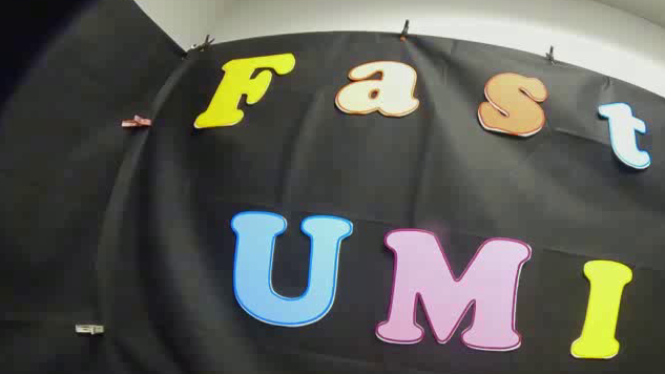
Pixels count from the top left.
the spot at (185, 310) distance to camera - 882 millimetres
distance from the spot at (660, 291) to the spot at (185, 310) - 1404 millimetres
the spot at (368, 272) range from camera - 817 millimetres
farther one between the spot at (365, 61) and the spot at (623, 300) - the spot at (365, 61)
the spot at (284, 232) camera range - 913 millimetres
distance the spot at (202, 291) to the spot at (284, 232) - 308 millimetres
